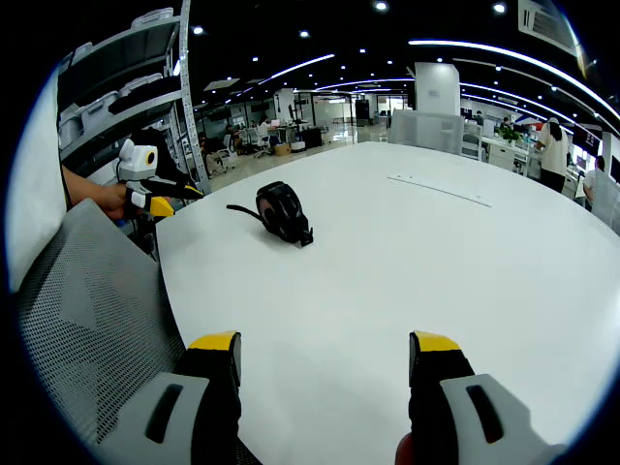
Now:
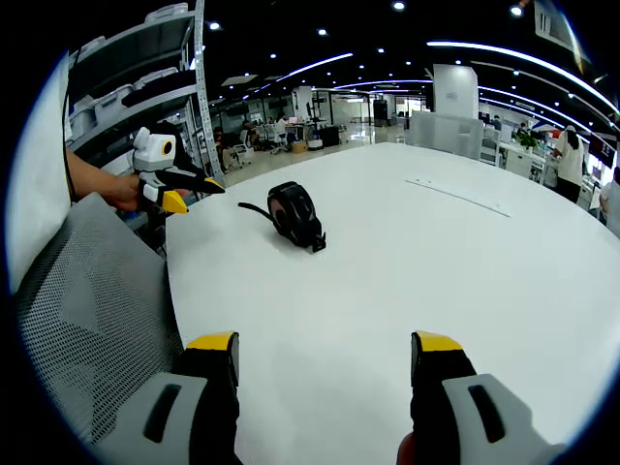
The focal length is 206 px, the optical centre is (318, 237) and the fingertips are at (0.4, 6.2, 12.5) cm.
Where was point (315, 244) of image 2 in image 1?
[303, 239]
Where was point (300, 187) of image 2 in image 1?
[287, 186]
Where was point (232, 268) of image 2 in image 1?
[224, 266]
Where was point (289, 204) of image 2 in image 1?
[277, 202]
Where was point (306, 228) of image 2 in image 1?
[294, 223]
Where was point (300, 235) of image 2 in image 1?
[288, 231]
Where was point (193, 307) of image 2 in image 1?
[188, 306]
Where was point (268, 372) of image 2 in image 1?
[268, 372]
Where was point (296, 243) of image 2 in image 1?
[285, 239]
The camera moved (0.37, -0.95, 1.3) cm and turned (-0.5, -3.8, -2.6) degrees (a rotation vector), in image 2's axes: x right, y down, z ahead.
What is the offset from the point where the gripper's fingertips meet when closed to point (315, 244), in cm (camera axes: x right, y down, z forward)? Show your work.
Same point in image 1: (303, 239)
Lens distortion: small
Without the rotation = (303, 239) rotated by (0.5, 3.8, 2.6) degrees = (317, 237)
Parallax in y = 237 − 244 = -7 px, too small to triangulate
Estimated depth ≈ 29.0 cm
Right of the camera = (x − centre x) × depth ÷ focal length = (315 − 318) × 29.0 ÷ 206 = -0.4 cm
Down from the camera = (y − centre y) × depth ÷ focal length = (244 − 237) × 29.0 ÷ 206 = 1.0 cm
Offset = (right, down, depth) − fingertips = (-0.4, 1.0, 29.0) − (0.4, 6.2, 12.5) = (-0.8, -5.2, 16.5) cm
Between the fingers? no
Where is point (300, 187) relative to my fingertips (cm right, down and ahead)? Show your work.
Same point in image 1: (287, 186)
Lens distortion: small
Without the rotation = (287, 186) rotated by (0.5, 3.8, 2.6) degrees = (303, 183)
Parallax in y = 183 − 187 = -4 px, too small to triangulate
Estimated depth ≈ 29.4 cm
Right of the camera ≈ -2.6 cm
Down from the camera ≈ -7.3 cm
Offset = (right, down, depth) − fingertips = (-2.6, -7.3, 29.4) − (0.4, 6.2, 12.5) = (-3.0, -13.5, 16.9) cm
Between the fingers? no
